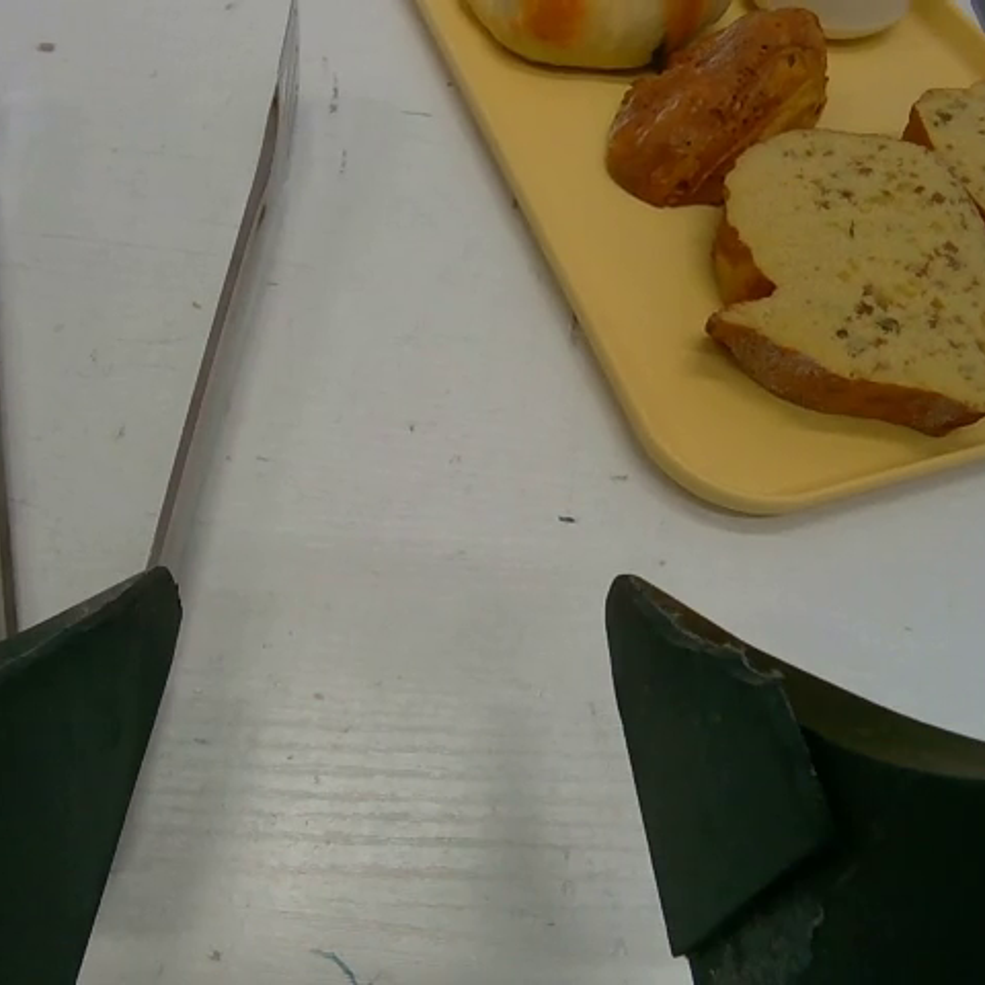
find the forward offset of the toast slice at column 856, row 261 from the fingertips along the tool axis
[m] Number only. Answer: 0.128
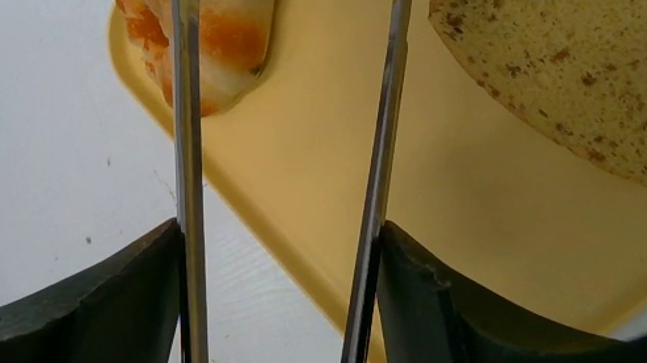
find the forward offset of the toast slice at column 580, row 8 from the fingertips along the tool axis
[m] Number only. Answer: 0.068
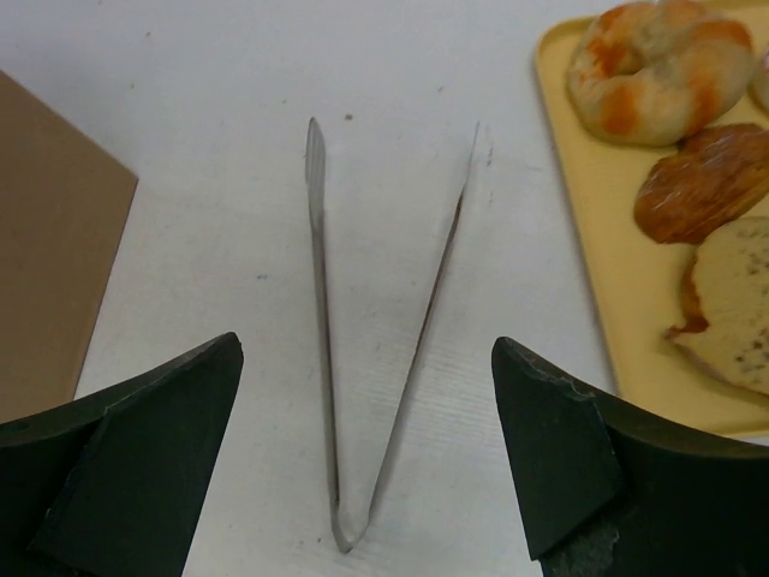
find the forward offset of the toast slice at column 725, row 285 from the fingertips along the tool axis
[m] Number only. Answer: 0.094
